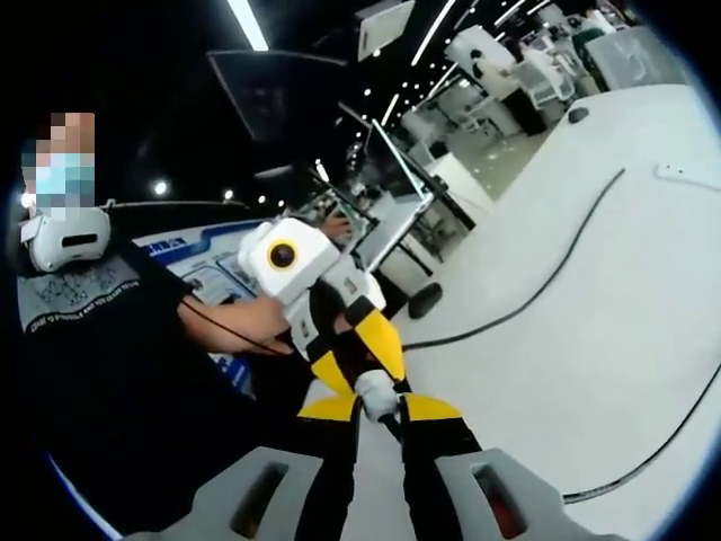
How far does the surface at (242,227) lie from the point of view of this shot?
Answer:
approximately 3.13m
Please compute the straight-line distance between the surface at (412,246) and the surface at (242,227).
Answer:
approximately 2.63m
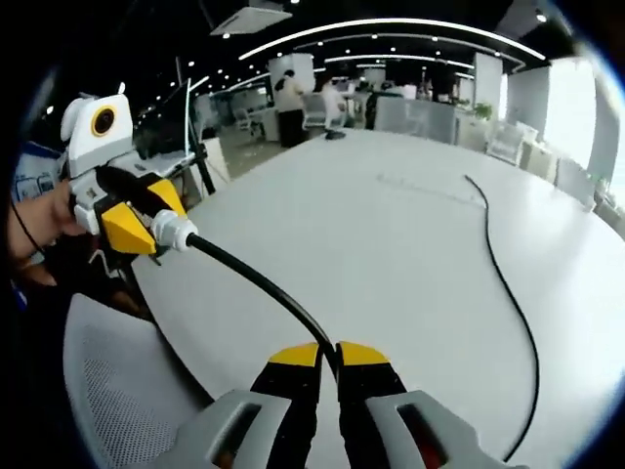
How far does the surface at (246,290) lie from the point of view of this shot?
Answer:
approximately 0.30m
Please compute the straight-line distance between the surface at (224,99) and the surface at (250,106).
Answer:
approximately 0.77m
